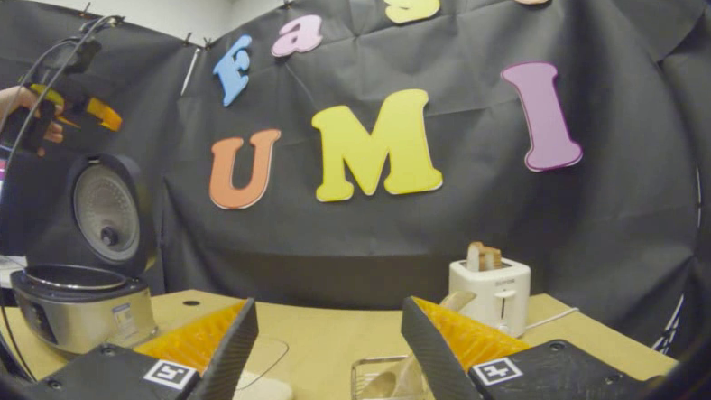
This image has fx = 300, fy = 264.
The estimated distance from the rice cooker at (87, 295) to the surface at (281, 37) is forty-eight inches.
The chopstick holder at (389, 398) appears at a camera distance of nine inches.
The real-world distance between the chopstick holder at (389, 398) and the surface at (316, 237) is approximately twenty-five inches.
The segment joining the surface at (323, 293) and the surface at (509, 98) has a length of thirty-one inches.
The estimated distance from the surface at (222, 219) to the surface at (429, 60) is thirty-seven inches.
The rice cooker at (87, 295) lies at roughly twelve inches from the camera.
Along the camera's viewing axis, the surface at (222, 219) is forty inches out.
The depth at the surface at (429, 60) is thirty inches.
